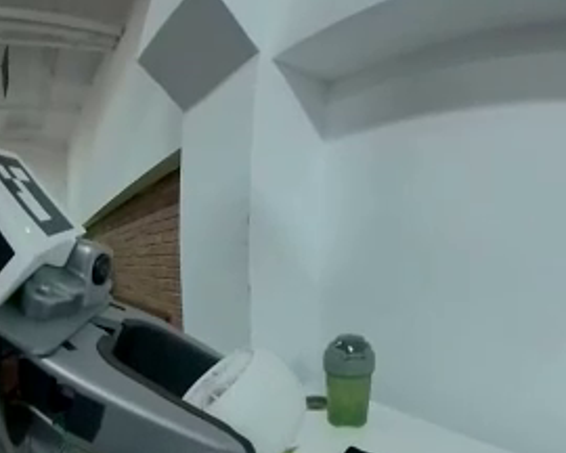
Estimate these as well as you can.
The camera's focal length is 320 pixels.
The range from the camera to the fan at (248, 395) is 0.132 metres.
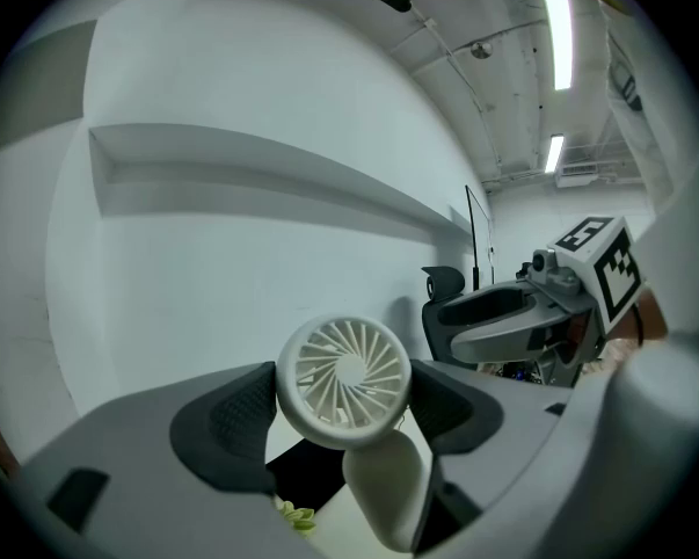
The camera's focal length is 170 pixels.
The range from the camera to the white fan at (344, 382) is 0.067 metres.
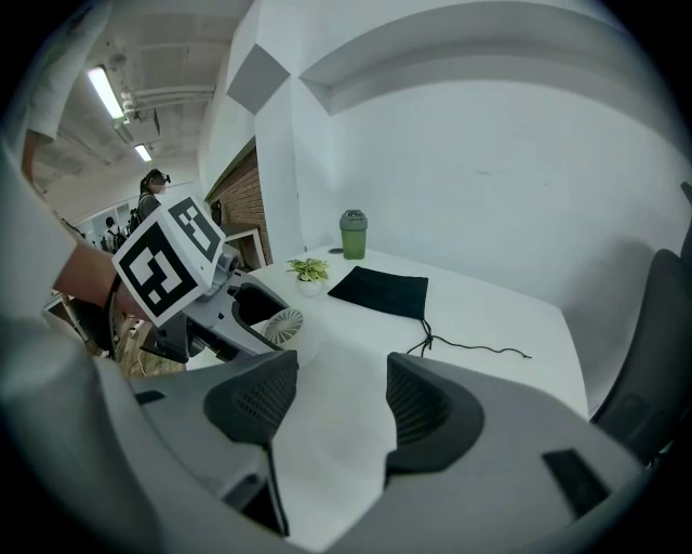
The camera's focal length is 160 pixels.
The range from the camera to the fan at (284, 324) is 0.187 metres.
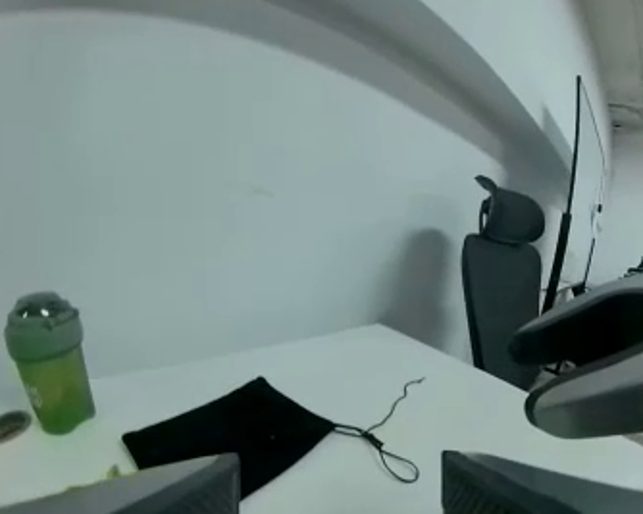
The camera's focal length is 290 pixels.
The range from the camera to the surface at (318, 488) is 0.216 metres.
